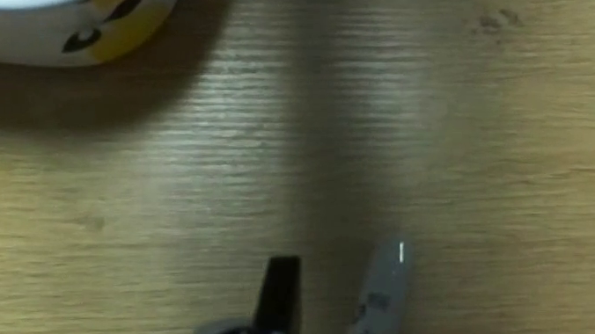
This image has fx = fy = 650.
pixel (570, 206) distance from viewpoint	25.9 cm
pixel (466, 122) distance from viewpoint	26.8 cm
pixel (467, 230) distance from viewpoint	25.6 cm
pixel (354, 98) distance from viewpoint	27.0 cm
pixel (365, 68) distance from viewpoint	27.3 cm
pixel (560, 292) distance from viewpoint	24.9 cm
